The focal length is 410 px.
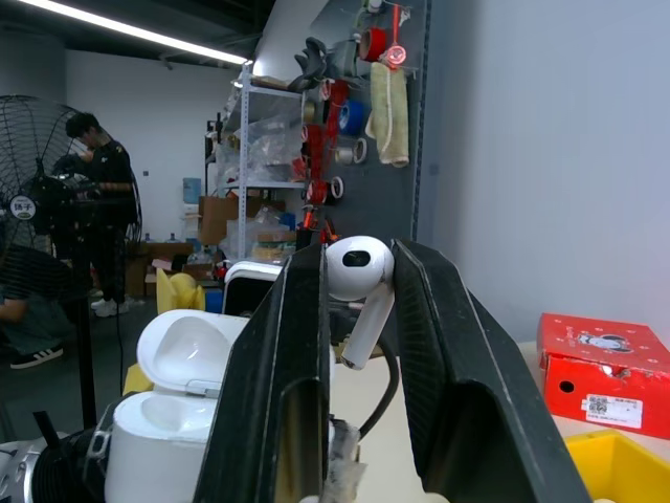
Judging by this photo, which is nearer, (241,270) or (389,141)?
(241,270)

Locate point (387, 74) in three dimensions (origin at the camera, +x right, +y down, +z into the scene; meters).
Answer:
(0.141, -0.433, 1.013)

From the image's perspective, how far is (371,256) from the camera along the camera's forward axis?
0.099 meters

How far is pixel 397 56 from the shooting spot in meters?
1.019

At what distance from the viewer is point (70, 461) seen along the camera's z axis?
0.826 ft

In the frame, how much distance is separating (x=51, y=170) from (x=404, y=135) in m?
0.868

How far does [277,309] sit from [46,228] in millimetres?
1154

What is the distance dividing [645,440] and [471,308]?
650 mm

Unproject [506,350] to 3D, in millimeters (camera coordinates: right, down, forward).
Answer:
(27, 15, 63)

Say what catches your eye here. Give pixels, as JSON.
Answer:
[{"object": "open case", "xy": [173, 420]}]

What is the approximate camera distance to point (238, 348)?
68 mm

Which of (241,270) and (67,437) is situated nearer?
(241,270)

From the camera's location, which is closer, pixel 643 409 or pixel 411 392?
pixel 411 392

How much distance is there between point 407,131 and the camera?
1029 mm

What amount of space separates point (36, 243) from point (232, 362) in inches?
47.19

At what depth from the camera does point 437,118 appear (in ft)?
3.337

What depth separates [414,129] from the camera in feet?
3.337

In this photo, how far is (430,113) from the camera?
3.315ft
